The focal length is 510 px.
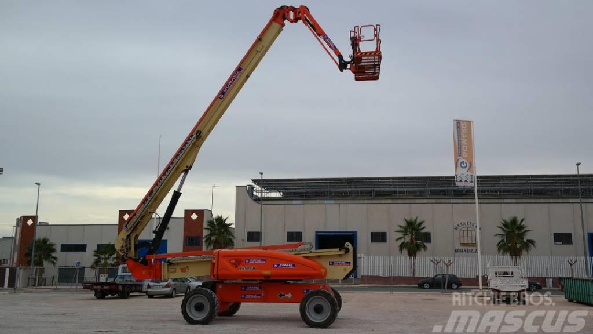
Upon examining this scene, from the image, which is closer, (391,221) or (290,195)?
(391,221)

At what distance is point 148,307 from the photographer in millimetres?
21234

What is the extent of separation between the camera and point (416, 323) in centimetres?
1560

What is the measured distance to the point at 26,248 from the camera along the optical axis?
55.1m

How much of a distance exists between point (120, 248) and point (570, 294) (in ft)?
69.1

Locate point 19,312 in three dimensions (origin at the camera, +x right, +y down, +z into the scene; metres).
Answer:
(-10.15, 5.34, 18.58)

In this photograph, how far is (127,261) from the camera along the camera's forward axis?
649 inches

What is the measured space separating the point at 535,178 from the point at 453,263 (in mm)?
18645

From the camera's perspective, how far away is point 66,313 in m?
18.0

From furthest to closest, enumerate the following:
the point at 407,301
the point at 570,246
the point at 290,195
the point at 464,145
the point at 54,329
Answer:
the point at 290,195
the point at 570,246
the point at 464,145
the point at 407,301
the point at 54,329

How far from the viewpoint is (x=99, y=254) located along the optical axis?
4912 centimetres

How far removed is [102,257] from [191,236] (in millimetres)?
8892

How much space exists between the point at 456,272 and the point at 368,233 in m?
9.89

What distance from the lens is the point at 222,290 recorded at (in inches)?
629

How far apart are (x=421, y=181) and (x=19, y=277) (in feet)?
135

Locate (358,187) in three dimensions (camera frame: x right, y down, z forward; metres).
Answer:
(7.12, 2.37, 58.56)

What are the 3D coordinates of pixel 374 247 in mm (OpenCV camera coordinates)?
(7855, 8029, 50750)

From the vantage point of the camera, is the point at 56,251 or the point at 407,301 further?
the point at 56,251

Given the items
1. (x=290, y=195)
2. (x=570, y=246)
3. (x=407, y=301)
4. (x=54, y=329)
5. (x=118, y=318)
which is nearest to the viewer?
(x=54, y=329)

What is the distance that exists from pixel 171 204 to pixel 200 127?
9.15ft

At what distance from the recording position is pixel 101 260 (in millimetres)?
50094

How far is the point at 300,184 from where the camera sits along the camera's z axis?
59.2 m

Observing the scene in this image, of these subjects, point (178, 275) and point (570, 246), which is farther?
point (570, 246)
